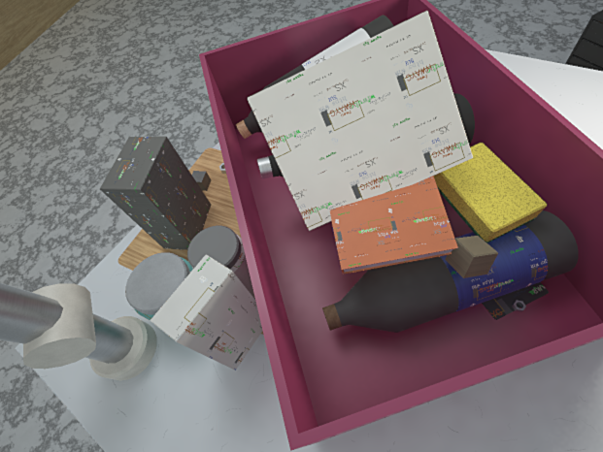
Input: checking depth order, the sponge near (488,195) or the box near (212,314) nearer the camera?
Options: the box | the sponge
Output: the box
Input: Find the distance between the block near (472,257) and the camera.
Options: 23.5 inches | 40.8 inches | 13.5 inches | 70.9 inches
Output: 13.5 inches
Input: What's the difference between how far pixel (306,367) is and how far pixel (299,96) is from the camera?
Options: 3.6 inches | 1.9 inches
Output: 3.6 inches
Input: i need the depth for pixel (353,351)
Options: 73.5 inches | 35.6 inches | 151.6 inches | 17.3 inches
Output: 17.3 inches
